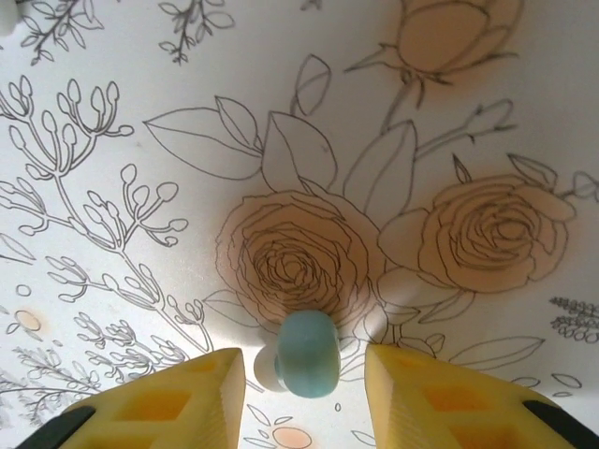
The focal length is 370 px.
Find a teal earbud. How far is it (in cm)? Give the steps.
Position in the image: (309, 365)
Opposite edges: (307, 310), (307, 398)
Size in the image = 398 - 310 = 88 px
Physical size ≈ 2.1 cm
Distance from the camera = focal length * physical size / size in the image = 370 * 2.1 / 88 = 8.8 cm
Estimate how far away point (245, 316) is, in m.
0.10
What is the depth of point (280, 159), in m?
0.07
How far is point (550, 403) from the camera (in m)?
0.06
